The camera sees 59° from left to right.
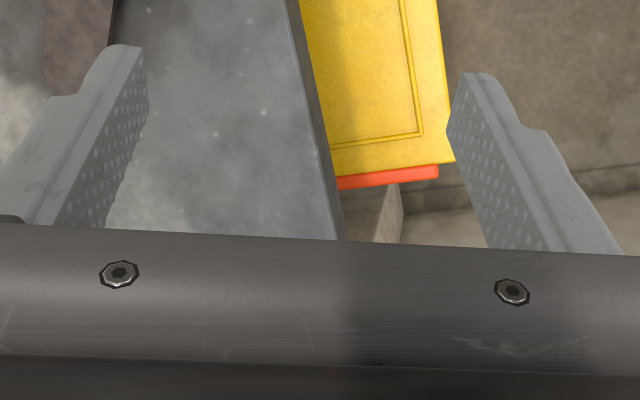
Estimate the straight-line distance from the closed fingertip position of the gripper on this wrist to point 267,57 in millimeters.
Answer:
214

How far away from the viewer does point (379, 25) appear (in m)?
0.708

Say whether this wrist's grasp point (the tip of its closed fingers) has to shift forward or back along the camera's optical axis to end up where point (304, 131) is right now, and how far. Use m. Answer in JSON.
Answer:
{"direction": "forward", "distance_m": 0.218}

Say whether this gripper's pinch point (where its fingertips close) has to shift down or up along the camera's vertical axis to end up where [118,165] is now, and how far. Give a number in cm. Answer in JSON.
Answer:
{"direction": "down", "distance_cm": 2.3}

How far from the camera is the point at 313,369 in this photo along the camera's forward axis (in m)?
0.063

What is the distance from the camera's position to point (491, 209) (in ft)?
0.429

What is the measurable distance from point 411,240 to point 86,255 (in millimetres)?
1006

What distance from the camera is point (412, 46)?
71.0cm

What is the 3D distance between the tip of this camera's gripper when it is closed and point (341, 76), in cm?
59.7

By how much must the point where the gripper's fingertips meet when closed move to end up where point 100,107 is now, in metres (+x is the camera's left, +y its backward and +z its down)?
(0.043, 0.036, 0.010)

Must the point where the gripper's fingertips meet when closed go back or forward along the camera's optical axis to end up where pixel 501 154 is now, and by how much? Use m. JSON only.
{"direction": "back", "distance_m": 0.034}

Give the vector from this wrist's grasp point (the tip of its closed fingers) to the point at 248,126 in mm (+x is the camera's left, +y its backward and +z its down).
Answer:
(44, -225, -19)

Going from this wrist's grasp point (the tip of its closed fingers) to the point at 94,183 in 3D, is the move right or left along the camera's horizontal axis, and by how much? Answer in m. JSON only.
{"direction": "left", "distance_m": 0.041}

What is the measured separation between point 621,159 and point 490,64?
0.297 meters

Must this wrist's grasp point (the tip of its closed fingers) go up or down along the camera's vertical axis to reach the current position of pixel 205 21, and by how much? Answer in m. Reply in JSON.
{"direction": "up", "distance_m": 0.083}

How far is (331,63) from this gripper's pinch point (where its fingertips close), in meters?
0.596

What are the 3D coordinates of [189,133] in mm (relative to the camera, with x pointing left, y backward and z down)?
(91, -397, -46)

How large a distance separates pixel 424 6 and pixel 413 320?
2.221 feet

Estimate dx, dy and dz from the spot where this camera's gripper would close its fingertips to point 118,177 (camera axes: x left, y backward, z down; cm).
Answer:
(4.2, 2.9, 2.5)

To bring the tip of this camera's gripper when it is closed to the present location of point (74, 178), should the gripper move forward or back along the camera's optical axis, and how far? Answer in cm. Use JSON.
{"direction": "back", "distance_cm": 5.5}
